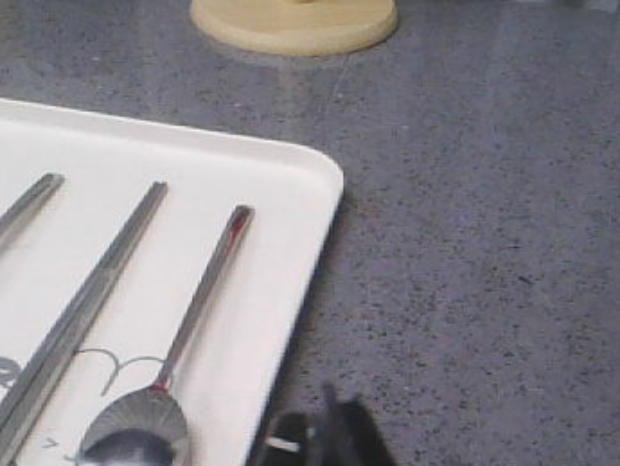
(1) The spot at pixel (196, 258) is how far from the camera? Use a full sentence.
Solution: The spot at pixel (196, 258) sits 15.9 in from the camera.
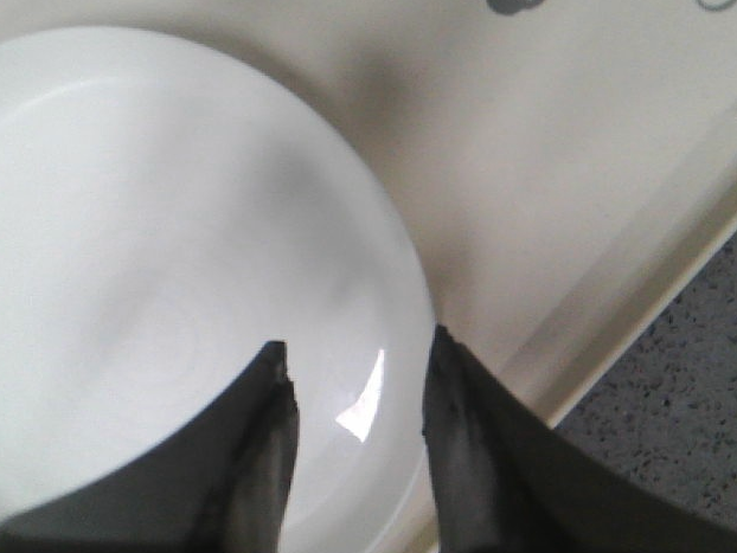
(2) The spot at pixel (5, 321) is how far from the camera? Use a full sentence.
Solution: The spot at pixel (5, 321) sits 7.4 in from the camera.
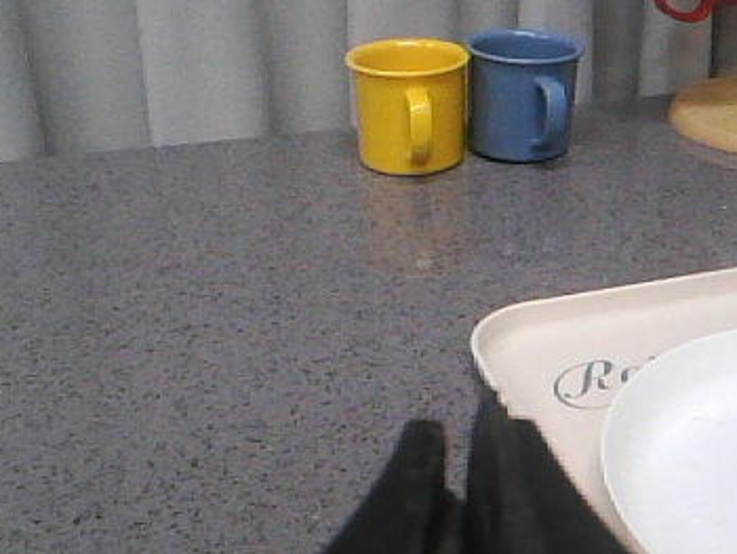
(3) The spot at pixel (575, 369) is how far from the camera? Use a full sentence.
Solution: The spot at pixel (575, 369) sits 16.8 in from the camera.
